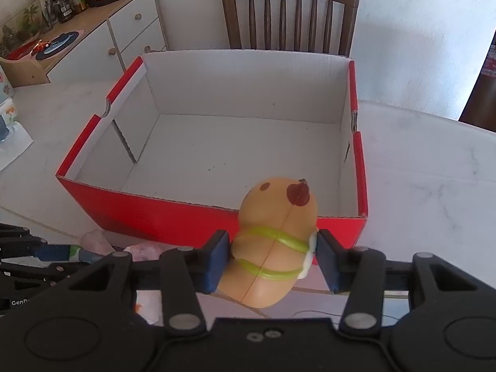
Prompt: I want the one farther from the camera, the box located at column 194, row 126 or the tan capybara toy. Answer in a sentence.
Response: Of the box located at column 194, row 126 and the tan capybara toy, the camera is farther from the box.

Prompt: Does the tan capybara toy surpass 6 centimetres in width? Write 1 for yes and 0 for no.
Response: 0

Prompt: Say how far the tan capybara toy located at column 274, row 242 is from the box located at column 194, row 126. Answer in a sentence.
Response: The distance separating the tan capybara toy located at column 274, row 242 and the box located at column 194, row 126 is roughly 32.0 centimetres.

